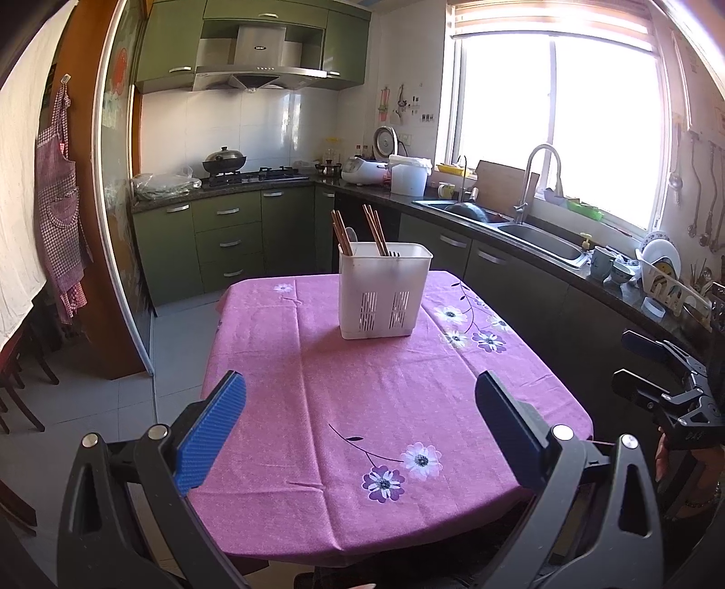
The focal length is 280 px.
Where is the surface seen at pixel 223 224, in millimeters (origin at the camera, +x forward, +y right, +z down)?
(1616, -884, -474)

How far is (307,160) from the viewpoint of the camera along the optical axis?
2260 mm

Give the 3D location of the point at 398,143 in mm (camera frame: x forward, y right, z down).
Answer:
(1818, 287, -1125)

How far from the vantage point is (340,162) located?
223.7cm

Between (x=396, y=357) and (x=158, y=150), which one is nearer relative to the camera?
(x=396, y=357)

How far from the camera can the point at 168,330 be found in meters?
1.497

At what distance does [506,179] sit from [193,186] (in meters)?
1.893

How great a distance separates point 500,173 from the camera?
1.296m

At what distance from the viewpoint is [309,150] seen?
2.225 metres

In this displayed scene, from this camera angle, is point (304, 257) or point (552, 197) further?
point (304, 257)

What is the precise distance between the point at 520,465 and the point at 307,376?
367mm

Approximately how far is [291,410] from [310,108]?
250.9cm

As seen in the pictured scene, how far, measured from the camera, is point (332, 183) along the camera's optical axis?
5.636 feet

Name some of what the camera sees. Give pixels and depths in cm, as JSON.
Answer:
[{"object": "white caddy", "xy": [384, 290], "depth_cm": 44.2}]

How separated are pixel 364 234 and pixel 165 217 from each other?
4.062ft

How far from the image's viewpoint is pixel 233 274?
5.999 feet

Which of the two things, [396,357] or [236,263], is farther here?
[236,263]

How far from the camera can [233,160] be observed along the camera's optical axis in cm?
158.5
